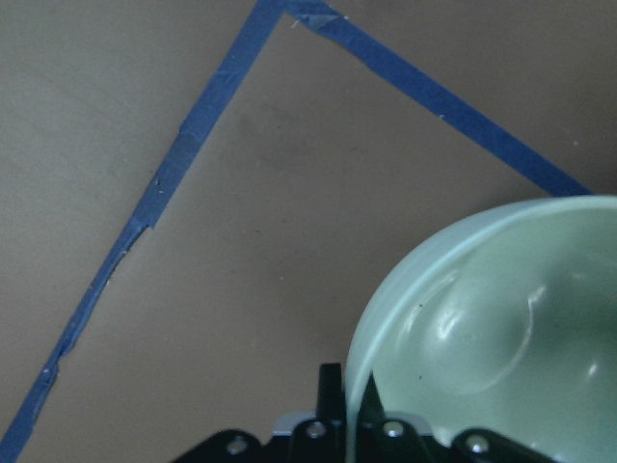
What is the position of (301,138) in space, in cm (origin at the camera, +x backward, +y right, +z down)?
(-17.5, -0.4, -3.6)

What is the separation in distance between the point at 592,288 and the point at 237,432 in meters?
0.127

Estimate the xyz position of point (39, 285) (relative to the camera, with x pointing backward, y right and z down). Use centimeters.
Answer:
(-18.5, -11.2, 2.2)

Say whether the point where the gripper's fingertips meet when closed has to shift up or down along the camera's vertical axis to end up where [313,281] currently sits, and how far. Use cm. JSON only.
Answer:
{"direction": "up", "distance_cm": 3.7}

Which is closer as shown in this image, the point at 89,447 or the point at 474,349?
the point at 474,349

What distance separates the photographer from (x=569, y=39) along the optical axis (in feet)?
0.556

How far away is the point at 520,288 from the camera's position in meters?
0.161

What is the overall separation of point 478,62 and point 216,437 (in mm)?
156

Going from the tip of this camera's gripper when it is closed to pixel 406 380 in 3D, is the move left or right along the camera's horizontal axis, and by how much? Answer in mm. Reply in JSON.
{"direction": "right", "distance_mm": 24}

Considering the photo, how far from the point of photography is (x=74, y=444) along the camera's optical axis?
20.1cm

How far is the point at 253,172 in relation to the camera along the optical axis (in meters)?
0.177

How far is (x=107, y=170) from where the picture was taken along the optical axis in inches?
6.94

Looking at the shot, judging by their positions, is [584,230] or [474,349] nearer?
[584,230]

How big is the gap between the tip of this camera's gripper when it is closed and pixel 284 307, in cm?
4.5

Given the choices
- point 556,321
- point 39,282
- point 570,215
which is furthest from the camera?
point 39,282

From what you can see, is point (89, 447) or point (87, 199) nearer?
point (87, 199)

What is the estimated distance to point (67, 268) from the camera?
184 millimetres

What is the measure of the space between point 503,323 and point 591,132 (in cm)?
8.4

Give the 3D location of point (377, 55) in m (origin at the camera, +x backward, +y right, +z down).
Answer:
(-0.169, 0.025, -0.067)

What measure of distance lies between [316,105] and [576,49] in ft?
0.332

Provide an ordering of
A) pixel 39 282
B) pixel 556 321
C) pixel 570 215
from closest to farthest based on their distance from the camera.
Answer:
pixel 570 215 → pixel 556 321 → pixel 39 282

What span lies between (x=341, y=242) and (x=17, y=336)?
0.143m

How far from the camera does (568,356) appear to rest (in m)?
0.162

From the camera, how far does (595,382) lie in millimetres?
159

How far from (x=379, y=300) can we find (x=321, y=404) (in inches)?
1.75

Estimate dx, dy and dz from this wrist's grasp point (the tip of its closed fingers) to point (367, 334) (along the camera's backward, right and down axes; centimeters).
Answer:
(1.2, 0.7, -2.4)

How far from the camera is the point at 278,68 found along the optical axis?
0.170 metres
